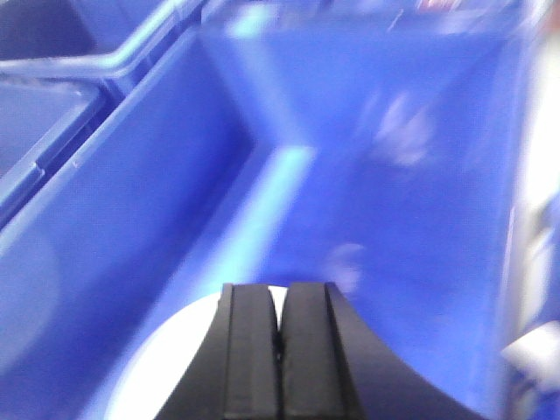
measured depth of pixel (447,97): 17 inches
sensor-to-pixel (507,130) distance: 13 inches
pixel (423,101)/pixel (303,341) farther from lens: pixel (423,101)
